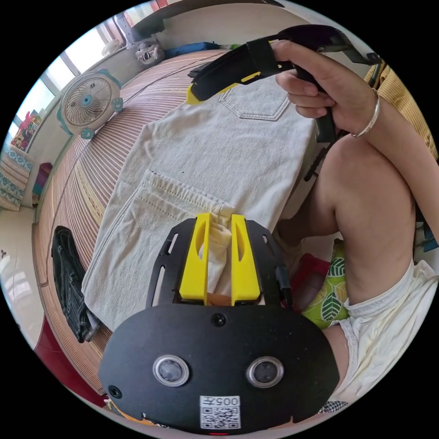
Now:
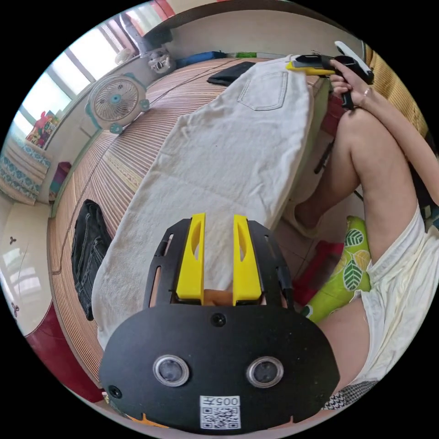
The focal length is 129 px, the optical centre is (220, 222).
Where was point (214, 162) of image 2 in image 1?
[178, 197]
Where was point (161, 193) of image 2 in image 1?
[120, 236]
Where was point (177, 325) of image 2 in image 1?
on the gripper
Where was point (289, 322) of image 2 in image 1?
on the gripper
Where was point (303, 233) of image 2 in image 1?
[287, 249]
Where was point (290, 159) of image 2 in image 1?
[276, 199]
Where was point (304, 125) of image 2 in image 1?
[301, 145]
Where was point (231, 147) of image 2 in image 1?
[200, 175]
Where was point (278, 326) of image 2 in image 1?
on the gripper
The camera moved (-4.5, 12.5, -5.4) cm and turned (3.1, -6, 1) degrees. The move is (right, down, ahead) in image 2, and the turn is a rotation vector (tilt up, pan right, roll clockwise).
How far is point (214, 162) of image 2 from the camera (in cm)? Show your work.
Match in image 1: (178, 197)
Lens distortion: too large to triangulate
Depth ≈ 32.5 cm
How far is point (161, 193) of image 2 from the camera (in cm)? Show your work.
Match in image 1: (120, 236)
Lens distortion: too large to triangulate
Depth ≈ 31.5 cm
